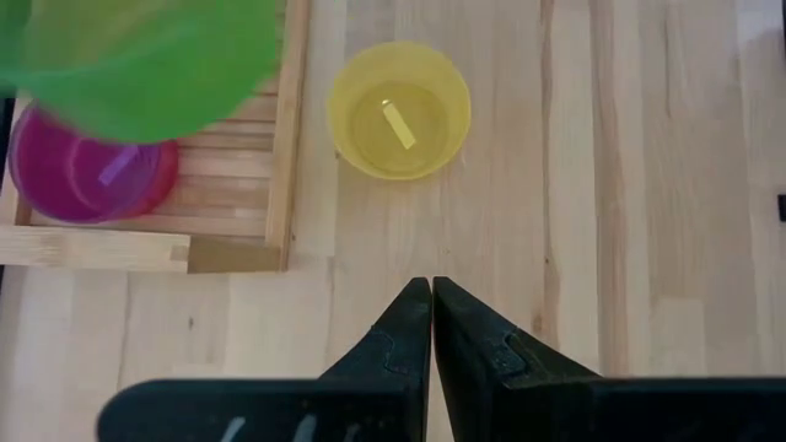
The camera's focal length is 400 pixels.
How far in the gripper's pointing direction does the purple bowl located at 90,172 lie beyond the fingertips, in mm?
254 mm in the pointing direction.

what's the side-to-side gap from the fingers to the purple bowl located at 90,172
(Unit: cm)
28.9 cm to the left to line up with the purple bowl located at 90,172.

